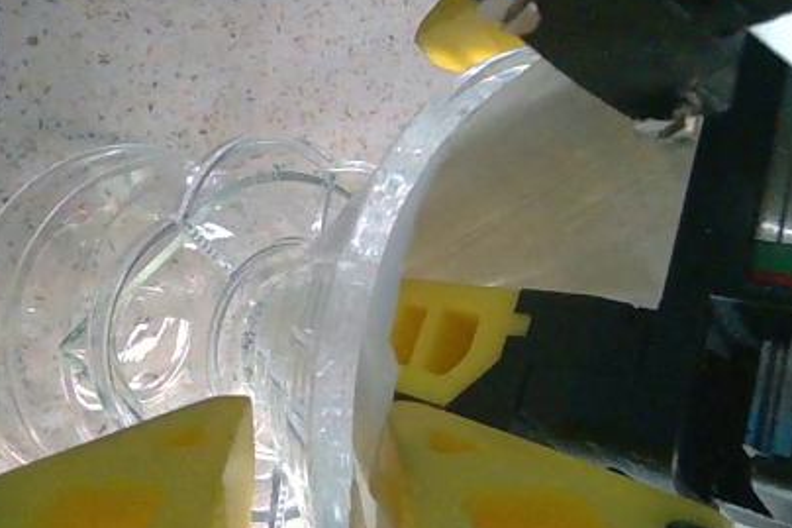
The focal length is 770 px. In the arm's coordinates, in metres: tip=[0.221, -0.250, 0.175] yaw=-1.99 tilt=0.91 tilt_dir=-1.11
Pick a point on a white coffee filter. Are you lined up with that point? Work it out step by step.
White coffee filter: at (598, 179)
Going straight down, the gripper lands at: (314, 440)
Error right in the image ≈ 0.061 m
Error up in the image ≈ 0.038 m
Image right, in the arm's axes = (cos(yaw), sin(yaw)) = (cos(-1.99), sin(-1.99)) = (-0.407, -0.913)
Image up, in the arm's axes = (-sin(yaw), cos(yaw)) = (0.913, -0.407)
Move = error right · image right + error up · image up = 0.061 · (-0.407, -0.913) + 0.038 · (0.913, -0.407) = (0.010, -0.071) m
Target = tip + move = (0.221, -0.250) + (0.010, -0.071) = (0.231, -0.321) m
Length of the move = √(0.010² + (-0.071)²) = 0.072 m
Lined up (within 0.02 m)? 0.072 ≥ 0.02, so no
